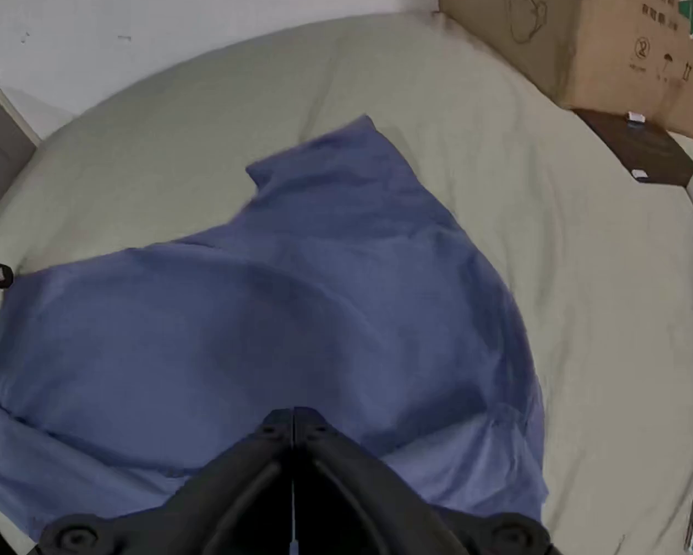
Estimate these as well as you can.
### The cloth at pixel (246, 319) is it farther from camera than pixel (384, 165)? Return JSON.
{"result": false}

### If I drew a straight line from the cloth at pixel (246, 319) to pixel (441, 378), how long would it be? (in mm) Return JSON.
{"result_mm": 157}

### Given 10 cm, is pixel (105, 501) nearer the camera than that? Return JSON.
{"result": false}

